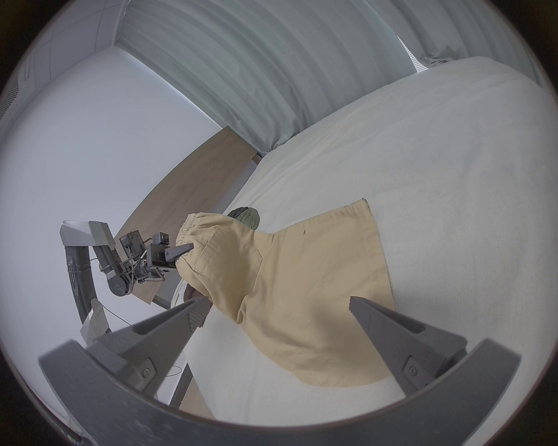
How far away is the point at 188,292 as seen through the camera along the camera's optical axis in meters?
0.49

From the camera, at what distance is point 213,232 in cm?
30.6

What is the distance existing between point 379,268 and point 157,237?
0.44m

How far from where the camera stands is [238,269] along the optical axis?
30.8 centimetres

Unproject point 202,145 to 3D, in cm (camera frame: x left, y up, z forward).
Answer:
(61.3, 63.3, 105.5)

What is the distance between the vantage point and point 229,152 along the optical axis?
47.07 inches

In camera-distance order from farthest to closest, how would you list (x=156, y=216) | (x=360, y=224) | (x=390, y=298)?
1. (x=156, y=216)
2. (x=360, y=224)
3. (x=390, y=298)

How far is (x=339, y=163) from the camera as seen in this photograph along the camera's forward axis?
0.39 meters

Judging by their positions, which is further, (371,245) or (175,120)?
(175,120)

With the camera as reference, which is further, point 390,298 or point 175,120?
point 175,120

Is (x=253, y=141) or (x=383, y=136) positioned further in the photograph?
(x=253, y=141)

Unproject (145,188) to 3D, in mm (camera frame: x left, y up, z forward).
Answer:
(883, 236, 787)

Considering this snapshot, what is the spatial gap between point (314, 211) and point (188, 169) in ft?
3.38

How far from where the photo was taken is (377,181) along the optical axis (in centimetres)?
25.2

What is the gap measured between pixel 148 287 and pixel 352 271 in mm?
1034

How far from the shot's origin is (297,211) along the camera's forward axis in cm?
39.6

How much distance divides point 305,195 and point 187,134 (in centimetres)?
124.1

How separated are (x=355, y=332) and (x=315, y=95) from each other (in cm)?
124.8

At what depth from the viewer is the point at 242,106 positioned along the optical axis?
1.06 m

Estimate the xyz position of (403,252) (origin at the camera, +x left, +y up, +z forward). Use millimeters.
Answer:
(-158, -36, 155)

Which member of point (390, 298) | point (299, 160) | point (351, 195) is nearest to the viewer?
point (390, 298)

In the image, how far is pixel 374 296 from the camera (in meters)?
0.15

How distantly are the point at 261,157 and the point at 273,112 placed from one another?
18.22 inches
